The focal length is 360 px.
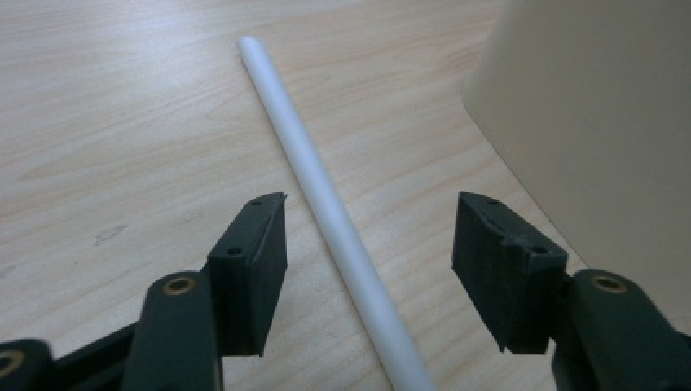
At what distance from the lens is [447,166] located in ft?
0.532

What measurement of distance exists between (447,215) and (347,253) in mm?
48

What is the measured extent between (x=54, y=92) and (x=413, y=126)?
163 mm

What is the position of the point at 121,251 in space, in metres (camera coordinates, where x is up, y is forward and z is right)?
(-0.020, 0.128, -0.081)

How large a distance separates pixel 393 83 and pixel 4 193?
0.171 metres

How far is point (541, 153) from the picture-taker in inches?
5.76

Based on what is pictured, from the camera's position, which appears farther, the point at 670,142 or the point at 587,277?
the point at 670,142

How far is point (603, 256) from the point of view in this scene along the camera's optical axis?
139mm

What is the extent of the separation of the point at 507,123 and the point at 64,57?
20.7 cm

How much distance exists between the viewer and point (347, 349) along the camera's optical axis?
12.2cm

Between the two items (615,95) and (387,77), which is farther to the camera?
(387,77)

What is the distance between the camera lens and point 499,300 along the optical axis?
77 millimetres

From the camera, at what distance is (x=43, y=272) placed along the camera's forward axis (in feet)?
0.398

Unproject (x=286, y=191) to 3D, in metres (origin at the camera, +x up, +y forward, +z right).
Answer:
(0.002, 0.147, -0.025)

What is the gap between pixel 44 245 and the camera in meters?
0.125

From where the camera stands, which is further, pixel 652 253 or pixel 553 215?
pixel 553 215

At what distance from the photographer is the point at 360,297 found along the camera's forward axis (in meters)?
0.126

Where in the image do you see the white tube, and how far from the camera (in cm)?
(326, 202), 14.2 cm
